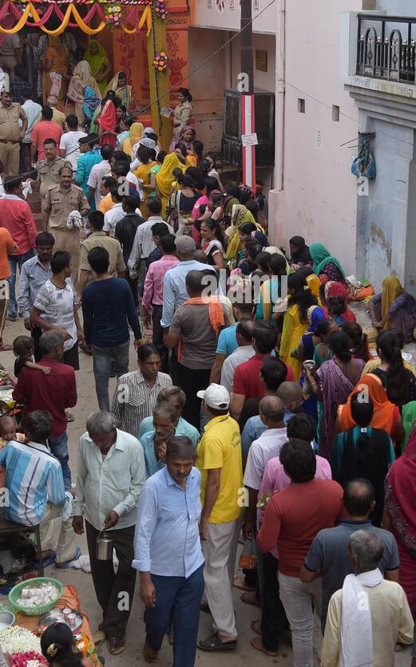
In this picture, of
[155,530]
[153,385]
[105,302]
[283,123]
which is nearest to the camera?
[155,530]

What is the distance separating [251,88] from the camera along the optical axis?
1482cm

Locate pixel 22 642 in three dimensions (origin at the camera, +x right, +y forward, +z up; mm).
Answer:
(-1026, 5547, -1716)

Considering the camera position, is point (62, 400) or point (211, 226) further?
point (211, 226)

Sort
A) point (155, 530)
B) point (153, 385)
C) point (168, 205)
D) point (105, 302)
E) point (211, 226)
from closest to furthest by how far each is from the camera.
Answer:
point (155, 530) < point (153, 385) < point (105, 302) < point (211, 226) < point (168, 205)

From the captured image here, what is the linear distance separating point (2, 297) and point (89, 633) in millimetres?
6481

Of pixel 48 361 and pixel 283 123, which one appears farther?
pixel 283 123

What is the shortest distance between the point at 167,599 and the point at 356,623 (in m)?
1.53

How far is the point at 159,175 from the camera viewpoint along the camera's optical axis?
13.8 m

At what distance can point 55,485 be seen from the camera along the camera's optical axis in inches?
269

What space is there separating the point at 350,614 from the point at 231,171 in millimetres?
15105

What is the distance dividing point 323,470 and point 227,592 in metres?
1.17

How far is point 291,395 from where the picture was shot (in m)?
6.65

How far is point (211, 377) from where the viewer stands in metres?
8.18

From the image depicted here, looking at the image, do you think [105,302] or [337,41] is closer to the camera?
[105,302]

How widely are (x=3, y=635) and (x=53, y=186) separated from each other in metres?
7.99

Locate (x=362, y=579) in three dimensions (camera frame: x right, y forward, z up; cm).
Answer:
(74, 471, -117)

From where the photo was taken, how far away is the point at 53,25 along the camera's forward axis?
69.2ft

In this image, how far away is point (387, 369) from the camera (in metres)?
6.73

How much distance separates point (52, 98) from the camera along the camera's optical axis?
62.0ft

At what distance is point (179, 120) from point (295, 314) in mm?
11254

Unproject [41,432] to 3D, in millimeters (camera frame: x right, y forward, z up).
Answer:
(-1129, 6760, -668)

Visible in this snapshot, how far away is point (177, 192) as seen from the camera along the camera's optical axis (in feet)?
42.8
